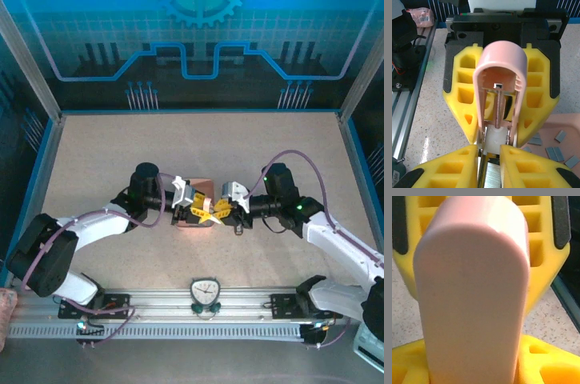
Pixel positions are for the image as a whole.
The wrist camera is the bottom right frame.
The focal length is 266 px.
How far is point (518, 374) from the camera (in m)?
0.069
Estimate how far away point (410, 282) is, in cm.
9.6
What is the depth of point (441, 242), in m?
0.043
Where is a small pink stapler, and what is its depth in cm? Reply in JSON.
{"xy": [473, 297], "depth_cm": 4.8}
